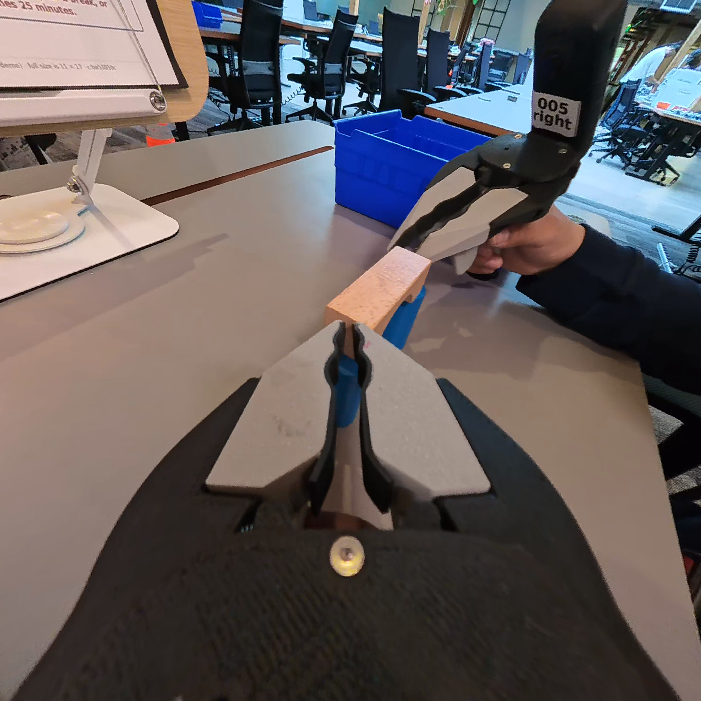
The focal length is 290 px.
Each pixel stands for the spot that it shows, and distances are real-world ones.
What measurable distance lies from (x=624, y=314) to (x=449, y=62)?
19.993 feet

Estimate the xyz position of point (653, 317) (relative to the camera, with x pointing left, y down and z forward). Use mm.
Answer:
(-301, -33, 292)

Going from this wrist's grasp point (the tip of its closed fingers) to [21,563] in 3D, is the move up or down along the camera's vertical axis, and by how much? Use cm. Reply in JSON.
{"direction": "down", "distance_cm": 11.5}

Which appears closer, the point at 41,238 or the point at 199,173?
the point at 41,238

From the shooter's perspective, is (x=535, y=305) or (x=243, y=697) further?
(x=535, y=305)

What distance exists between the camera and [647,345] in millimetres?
304

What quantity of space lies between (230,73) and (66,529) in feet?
11.611

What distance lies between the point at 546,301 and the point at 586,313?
0.129 feet

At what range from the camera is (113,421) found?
189mm

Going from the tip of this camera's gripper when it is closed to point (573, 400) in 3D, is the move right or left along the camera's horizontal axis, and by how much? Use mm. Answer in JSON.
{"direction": "right", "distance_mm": 198}

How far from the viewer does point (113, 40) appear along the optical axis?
215 mm

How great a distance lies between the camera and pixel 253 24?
2.119 m

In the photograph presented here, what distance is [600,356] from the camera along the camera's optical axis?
0.311 meters

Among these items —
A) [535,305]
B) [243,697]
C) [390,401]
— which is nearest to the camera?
[243,697]

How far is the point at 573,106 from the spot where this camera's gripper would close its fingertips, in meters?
0.228

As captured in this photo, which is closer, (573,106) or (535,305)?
(573,106)

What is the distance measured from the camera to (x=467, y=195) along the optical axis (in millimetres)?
242

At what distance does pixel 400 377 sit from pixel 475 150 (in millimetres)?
262

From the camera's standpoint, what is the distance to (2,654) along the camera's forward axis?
12.0 centimetres

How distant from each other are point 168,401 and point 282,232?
10.17 inches

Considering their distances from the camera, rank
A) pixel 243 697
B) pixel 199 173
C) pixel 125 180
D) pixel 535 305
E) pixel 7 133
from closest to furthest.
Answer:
pixel 243 697, pixel 7 133, pixel 535 305, pixel 125 180, pixel 199 173

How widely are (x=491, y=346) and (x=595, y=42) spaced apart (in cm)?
21.4

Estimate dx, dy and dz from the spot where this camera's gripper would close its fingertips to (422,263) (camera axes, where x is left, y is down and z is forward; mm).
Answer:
(-49, -44, 46)

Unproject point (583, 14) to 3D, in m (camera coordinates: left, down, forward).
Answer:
(-0.131, -0.189, 0.166)

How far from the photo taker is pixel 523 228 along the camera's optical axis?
0.831ft

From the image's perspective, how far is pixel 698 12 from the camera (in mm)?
4619

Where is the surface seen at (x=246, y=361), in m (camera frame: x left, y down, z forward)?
(0.084, 0.009, 0.236)
